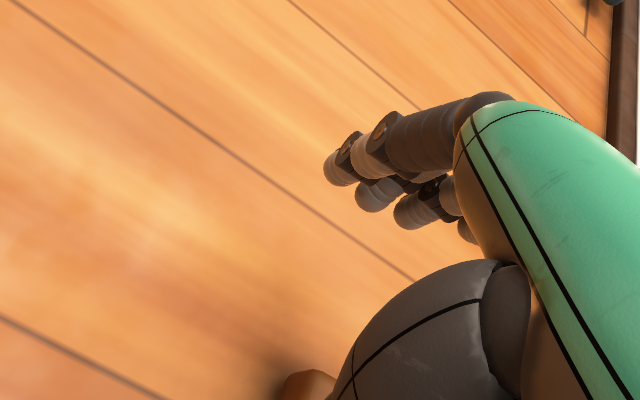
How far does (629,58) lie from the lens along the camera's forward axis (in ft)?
1.805

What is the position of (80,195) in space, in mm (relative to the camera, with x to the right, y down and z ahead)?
(-93, -2, 235)

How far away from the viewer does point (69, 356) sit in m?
0.214

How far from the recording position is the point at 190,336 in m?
0.242

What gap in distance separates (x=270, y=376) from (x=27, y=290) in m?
0.102

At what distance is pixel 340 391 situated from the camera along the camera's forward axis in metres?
0.116

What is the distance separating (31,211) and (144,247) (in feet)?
0.144

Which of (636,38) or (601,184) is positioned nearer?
(601,184)

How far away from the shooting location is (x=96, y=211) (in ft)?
0.776

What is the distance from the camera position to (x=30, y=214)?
0.222m

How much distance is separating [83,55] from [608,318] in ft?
0.777

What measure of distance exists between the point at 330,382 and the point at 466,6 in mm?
314

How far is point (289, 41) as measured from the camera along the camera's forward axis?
328 mm

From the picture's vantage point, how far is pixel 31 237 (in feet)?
0.721

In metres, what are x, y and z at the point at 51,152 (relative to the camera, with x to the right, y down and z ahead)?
(-0.104, -0.018, 0.234)

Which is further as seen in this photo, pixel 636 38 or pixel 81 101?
pixel 636 38

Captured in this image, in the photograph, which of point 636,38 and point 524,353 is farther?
point 636,38

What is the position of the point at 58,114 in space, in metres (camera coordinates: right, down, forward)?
(-0.105, -0.034, 0.241)

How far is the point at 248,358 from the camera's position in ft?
0.829

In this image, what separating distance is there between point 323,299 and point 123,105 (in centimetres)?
12.6

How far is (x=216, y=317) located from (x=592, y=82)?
418mm

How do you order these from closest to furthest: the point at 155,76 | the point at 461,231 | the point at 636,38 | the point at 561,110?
1. the point at 461,231
2. the point at 155,76
3. the point at 561,110
4. the point at 636,38

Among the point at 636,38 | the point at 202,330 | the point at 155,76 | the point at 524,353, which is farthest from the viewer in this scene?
the point at 636,38
